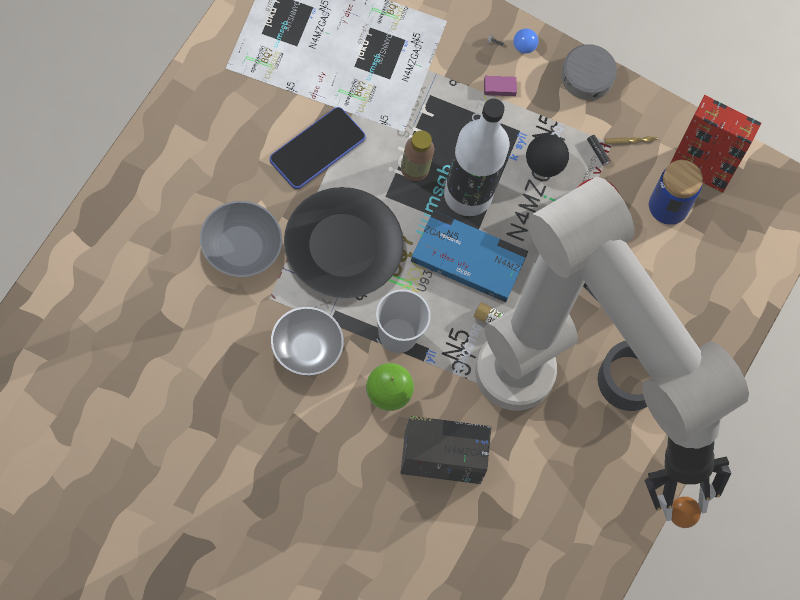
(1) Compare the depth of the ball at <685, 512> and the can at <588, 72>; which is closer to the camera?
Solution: Comparing how far the ball at <685, 512> and the can at <588, 72> are from the camera, the nearer is the ball.
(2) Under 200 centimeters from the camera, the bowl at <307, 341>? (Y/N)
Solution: N
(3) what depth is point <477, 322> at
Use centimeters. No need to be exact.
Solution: By my estimate, point <477, 322> is 329 centimeters from the camera.
